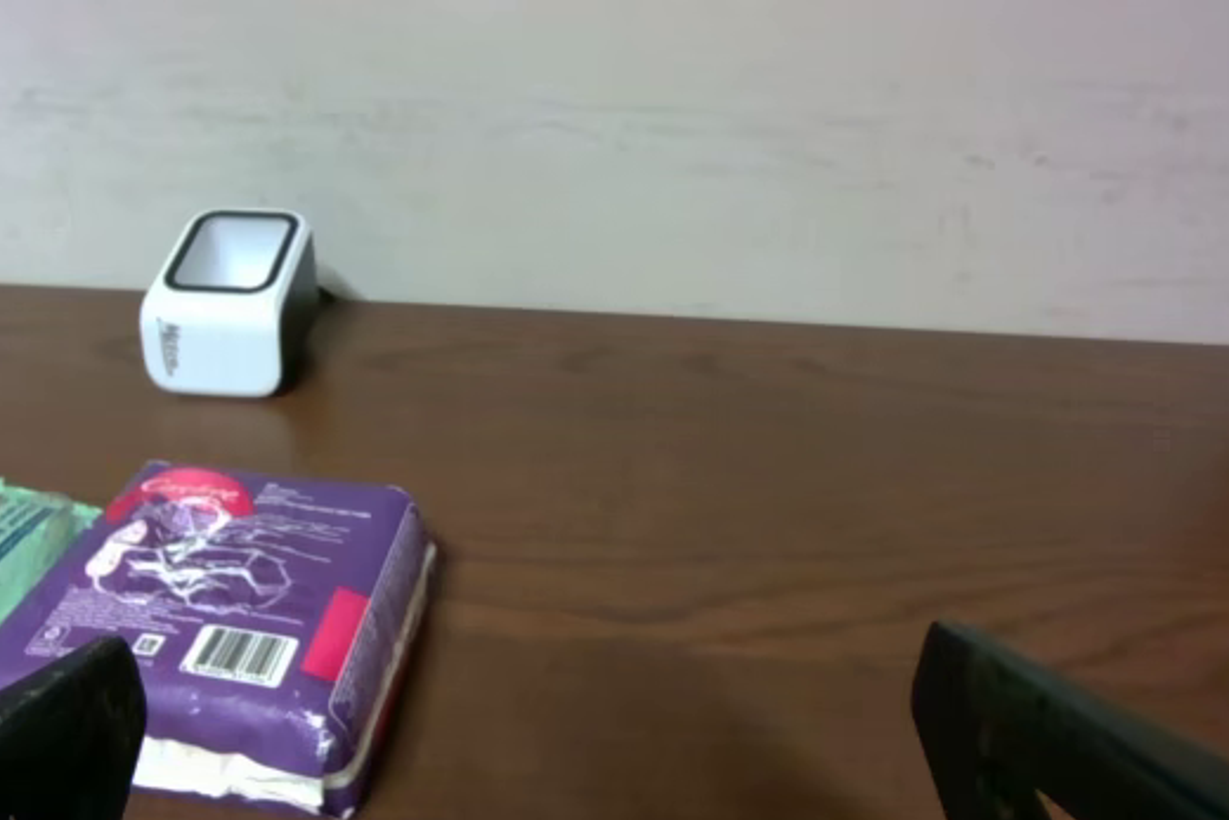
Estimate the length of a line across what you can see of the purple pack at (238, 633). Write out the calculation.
Real size ≈ 12.6 cm
Endpoints: (24, 601), (403, 658)
Size in the image = √((403 - 24)² + (658 - 601)²) = 383 px
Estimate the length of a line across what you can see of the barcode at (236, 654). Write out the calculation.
Real size ≈ 3.0 cm
Endpoints: (191, 646), (287, 663)
Size in the image = √((287 - 191)² + (663 - 646)²) = 97 px
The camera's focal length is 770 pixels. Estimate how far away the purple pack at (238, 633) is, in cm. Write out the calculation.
Depth = focal length · real size / size in the image = 770 · 12.6 / 383 = 25.3 cm
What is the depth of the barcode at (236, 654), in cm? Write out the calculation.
Depth = focal length · real size / size in the image = 770 · 3.0 / 97 = 23.8 cm
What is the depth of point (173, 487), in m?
0.301
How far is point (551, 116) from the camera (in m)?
0.520
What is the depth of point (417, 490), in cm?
40.3
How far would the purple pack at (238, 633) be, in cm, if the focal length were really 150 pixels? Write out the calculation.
Depth = focal length · real size / size in the image = 150 · 12.6 / 383 = 4.9 cm
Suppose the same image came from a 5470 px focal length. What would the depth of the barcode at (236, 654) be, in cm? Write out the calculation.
Depth = focal length · real size / size in the image = 5470 · 3.0 / 97 = 169.2 cm
